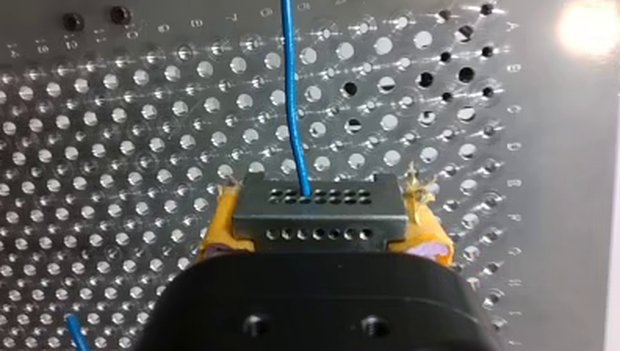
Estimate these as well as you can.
The connector near 317,217 sits 11.6 centimetres from the camera.
Pixel 519,215 sits 25.5 centimetres from the camera.
Pixel 501,332 sits 27.7 centimetres from the camera.
